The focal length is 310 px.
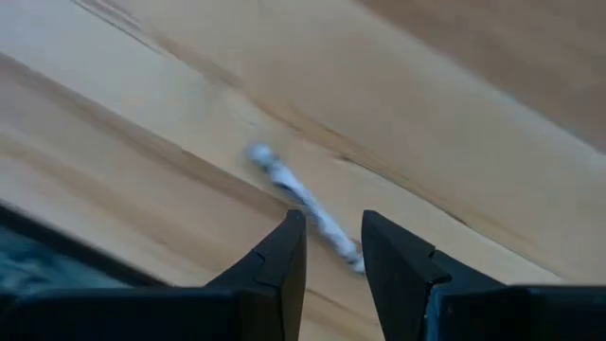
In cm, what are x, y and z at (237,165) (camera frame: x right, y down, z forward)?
(-3.3, -0.2, 14.2)

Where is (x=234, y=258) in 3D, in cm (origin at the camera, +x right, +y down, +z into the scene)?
(-4.2, 4.9, 17.1)

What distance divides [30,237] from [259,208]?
0.152m

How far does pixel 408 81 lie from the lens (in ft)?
0.372

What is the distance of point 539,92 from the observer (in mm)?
108

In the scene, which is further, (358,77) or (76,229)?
(76,229)

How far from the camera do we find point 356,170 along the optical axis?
13.3 cm

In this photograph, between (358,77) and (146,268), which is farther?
(146,268)

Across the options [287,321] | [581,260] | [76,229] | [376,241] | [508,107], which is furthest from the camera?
[76,229]

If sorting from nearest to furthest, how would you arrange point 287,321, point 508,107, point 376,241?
point 287,321 < point 376,241 < point 508,107

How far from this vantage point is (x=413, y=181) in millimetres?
132

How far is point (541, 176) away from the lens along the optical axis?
122 millimetres

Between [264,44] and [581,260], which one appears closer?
[264,44]

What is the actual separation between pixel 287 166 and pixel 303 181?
1.0 centimetres

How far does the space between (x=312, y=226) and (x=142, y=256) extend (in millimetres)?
109

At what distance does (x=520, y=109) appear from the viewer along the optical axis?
11.2 cm

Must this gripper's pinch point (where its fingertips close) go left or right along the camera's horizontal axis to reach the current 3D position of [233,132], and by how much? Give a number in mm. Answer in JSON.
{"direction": "left", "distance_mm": 44}

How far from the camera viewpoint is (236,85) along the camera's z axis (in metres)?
0.124

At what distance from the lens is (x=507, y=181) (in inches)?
4.93

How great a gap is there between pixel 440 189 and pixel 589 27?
0.072 m

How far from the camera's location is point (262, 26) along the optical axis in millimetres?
112

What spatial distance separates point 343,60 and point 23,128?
0.528 ft

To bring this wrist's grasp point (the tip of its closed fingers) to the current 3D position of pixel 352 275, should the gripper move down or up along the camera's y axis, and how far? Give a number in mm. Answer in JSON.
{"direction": "down", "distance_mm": 37}

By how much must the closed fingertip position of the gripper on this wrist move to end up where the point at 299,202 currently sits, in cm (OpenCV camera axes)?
(-1.5, -0.3, 3.6)

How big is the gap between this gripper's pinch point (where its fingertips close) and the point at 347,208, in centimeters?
3.5

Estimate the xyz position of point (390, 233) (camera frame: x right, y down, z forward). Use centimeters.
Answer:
(2.2, 1.7, 8.4)
